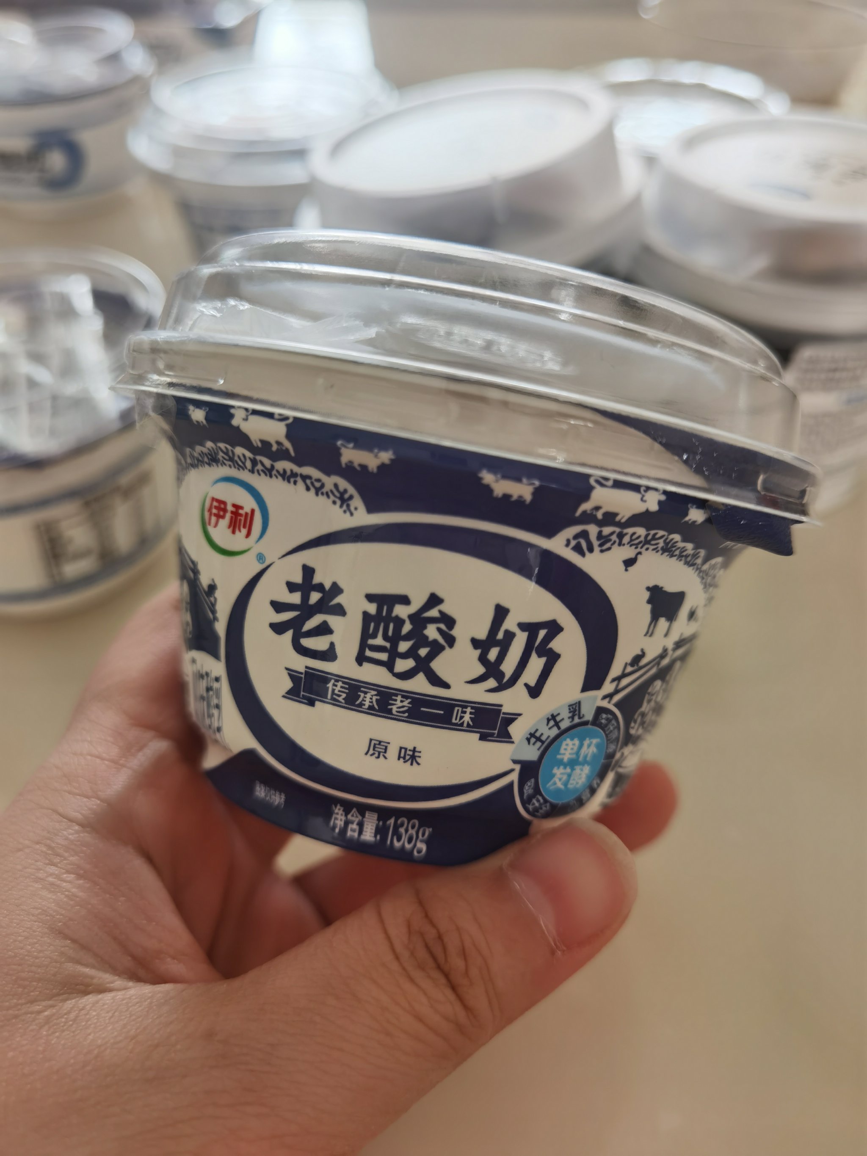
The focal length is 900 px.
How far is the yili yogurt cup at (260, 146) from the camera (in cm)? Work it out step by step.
Opposite edges: (148, 101), (389, 99)
Real span ≈ 8.3 cm
Apparent span = √((389 - 148)² + (101 - 99)²) = 241 px
Depth = focal length · real span / apparent span = 900 · 8.3 / 241 = 31.0 cm
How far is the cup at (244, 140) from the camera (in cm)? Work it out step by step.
Opposite edges: (149, 97), (392, 96)
Real span ≈ 8.4 cm
Apparent span = √((392 - 149)² + (97 - 96)²) = 243 px
Depth = focal length · real span / apparent span = 900 · 8.4 / 243 = 31.1 cm
